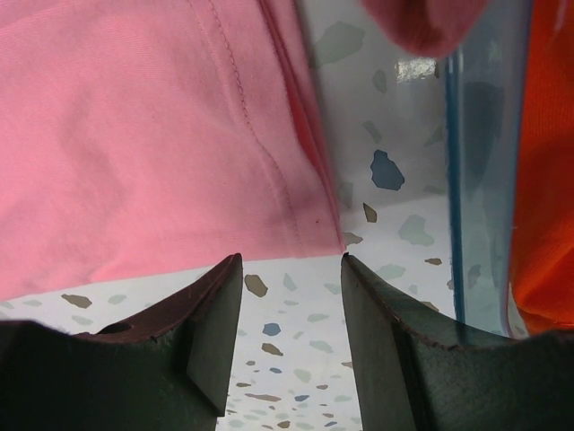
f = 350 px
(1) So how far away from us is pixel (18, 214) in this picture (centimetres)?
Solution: 17.9cm
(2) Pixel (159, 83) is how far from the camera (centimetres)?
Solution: 13.4cm
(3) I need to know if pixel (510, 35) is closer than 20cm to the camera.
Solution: Yes
